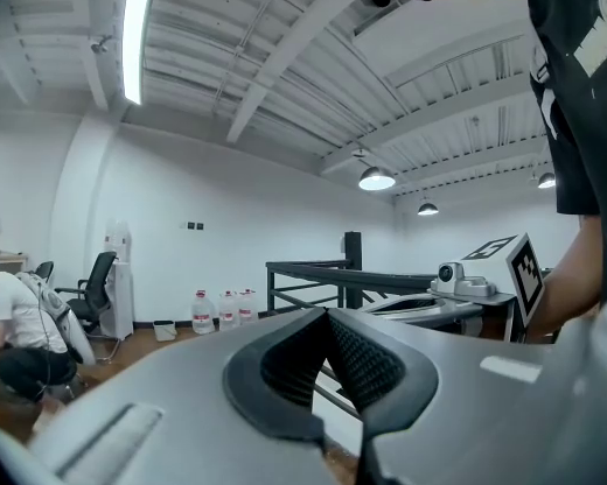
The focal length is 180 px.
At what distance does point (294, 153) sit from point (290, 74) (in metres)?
1.60

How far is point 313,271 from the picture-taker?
95.3cm

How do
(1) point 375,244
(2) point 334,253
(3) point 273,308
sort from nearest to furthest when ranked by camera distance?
(3) point 273,308, (2) point 334,253, (1) point 375,244

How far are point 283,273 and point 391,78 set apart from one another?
2.35m

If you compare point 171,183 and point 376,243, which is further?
point 376,243

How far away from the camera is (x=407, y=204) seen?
15.839 feet

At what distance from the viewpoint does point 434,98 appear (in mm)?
1485

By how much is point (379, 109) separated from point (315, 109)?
35.29 inches

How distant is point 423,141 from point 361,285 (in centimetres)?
332.2

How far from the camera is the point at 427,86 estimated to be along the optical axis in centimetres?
134.2

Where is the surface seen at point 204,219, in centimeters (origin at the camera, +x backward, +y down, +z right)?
(-222.5, -28.7, -132.9)

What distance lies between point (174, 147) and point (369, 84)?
2.61m

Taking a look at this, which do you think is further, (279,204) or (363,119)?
(279,204)

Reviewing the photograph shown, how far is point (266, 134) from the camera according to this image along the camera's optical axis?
8.448ft

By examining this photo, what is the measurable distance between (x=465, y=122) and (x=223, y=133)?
12.567ft

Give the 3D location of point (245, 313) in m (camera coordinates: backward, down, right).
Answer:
(-2.293, 0.957, -0.786)

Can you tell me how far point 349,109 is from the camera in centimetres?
196.2

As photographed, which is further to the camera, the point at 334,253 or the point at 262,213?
the point at 334,253

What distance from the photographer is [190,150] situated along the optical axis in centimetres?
205.1

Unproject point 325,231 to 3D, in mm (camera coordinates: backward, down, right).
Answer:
(-3474, -220, 428)

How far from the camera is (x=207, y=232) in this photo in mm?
2249

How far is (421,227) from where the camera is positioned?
4.52 m

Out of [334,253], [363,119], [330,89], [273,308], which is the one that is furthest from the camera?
[334,253]
